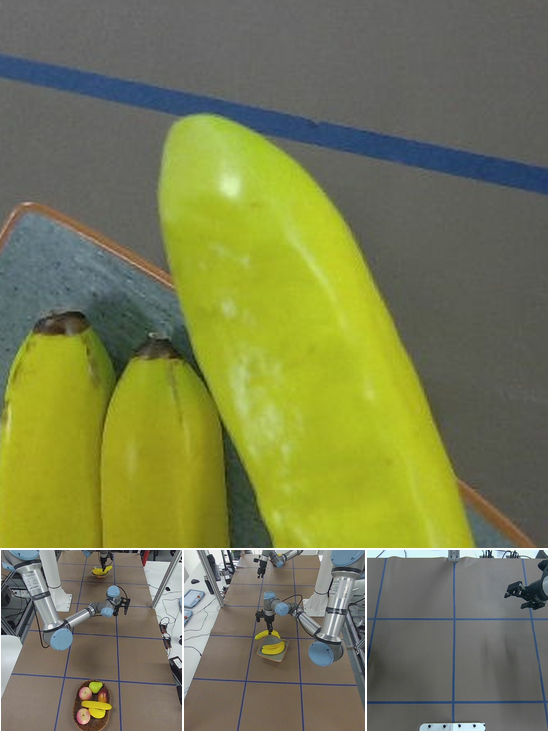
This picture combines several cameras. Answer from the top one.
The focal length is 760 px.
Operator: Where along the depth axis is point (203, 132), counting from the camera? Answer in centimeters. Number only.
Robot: 17.9
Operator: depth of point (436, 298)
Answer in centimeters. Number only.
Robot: 28.9
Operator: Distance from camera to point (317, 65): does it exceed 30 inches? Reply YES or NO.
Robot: NO
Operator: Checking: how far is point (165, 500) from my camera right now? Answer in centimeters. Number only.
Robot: 23.0
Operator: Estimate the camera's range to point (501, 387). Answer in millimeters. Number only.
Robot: 278
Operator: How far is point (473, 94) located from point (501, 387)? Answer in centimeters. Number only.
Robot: 11.5
